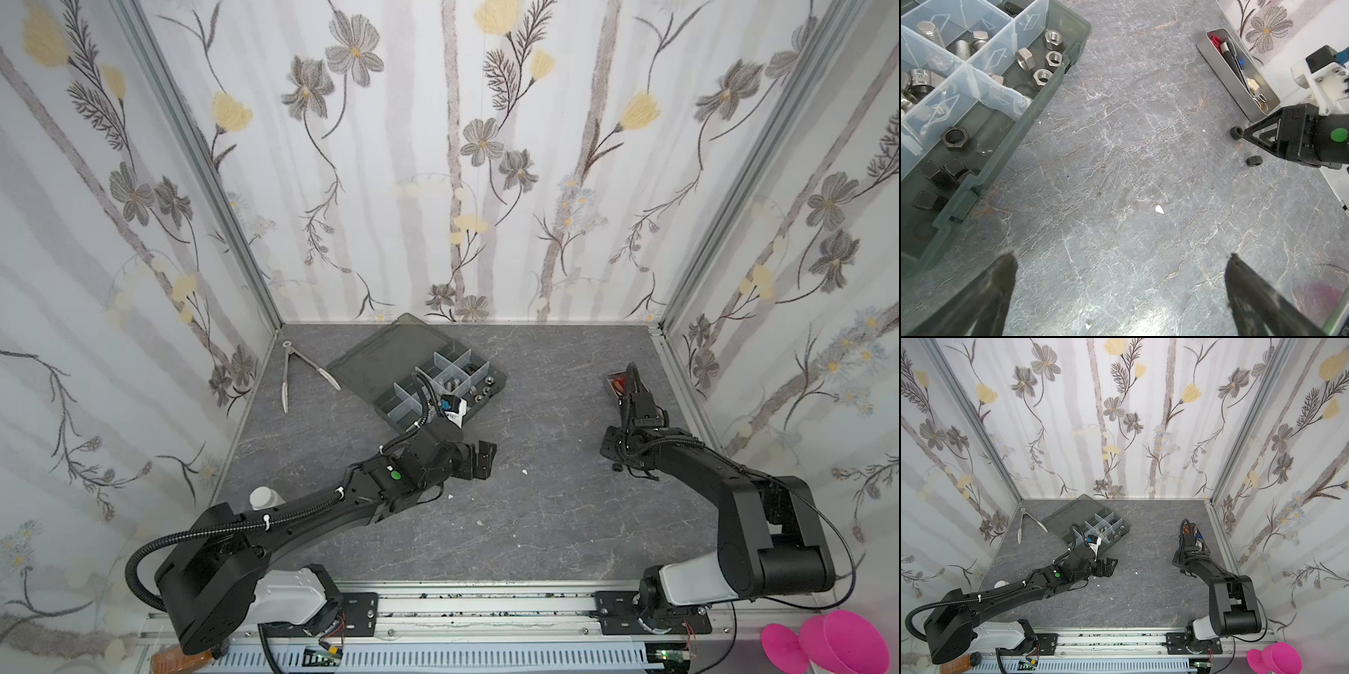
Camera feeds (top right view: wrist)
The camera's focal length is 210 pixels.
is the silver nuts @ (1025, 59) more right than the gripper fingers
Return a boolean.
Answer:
false
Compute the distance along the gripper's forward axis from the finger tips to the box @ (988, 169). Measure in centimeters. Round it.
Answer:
roughly 9 centimeters
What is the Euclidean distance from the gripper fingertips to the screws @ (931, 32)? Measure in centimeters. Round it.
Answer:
roughly 25 centimeters
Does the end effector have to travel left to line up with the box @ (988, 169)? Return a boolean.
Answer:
true
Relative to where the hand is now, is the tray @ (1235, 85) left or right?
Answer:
right
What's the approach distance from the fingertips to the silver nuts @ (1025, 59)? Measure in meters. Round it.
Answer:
roughly 0.21 meters
